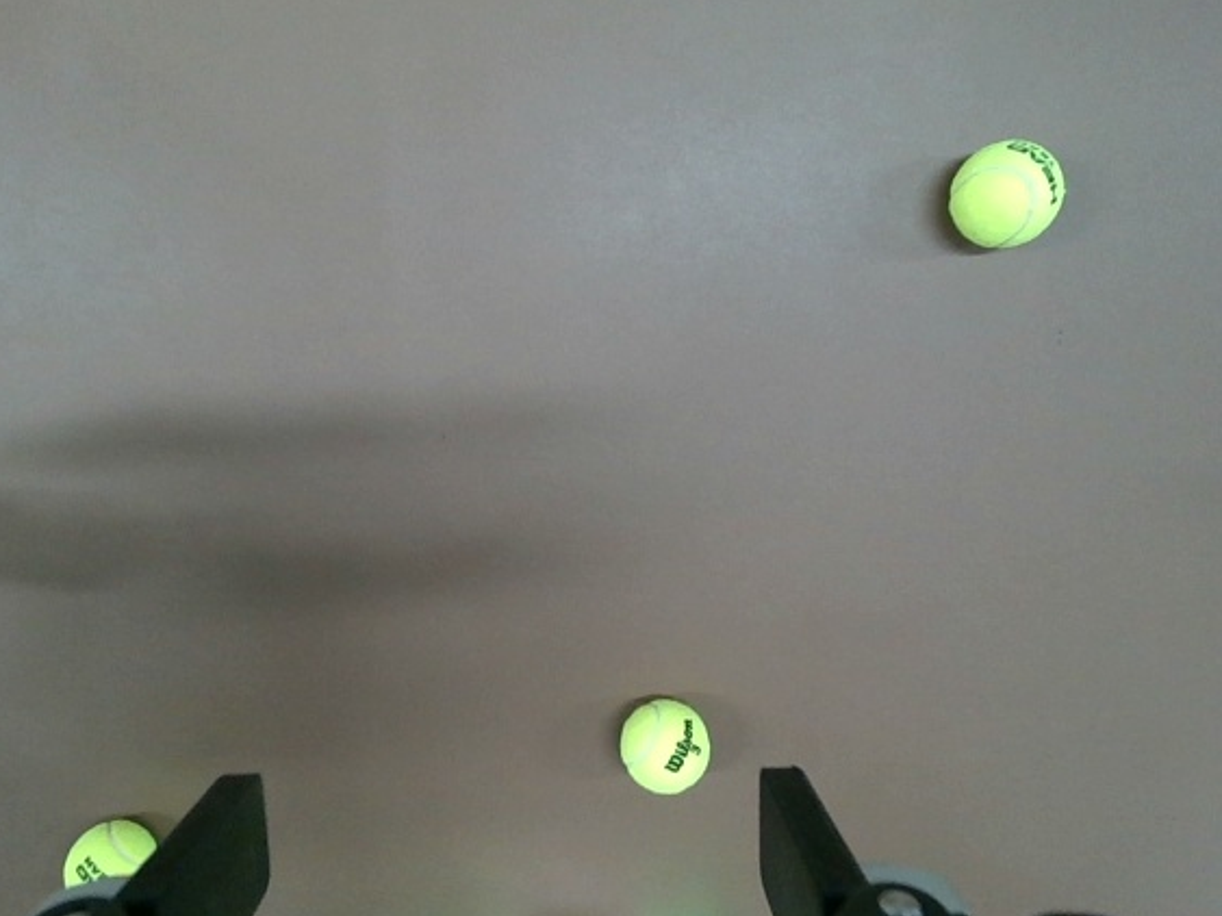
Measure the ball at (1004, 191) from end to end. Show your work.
Actual size ≈ 6.4 cm
Opposite edges: (971, 158), (1043, 230)
Apparent size = √((1043 − 971)² + (230 − 158)²) = 102 px
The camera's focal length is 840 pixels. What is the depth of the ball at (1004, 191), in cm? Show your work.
Depth = focal length × actual size / apparent size = 840 × 6.4 / 102 = 52.7 cm
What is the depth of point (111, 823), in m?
0.69
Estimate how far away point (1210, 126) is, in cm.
55.4
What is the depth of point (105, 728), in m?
0.69
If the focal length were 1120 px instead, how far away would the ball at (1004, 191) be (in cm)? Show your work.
Depth = focal length × actual size / apparent size = 1120 × 6.4 / 102 = 70.3 cm
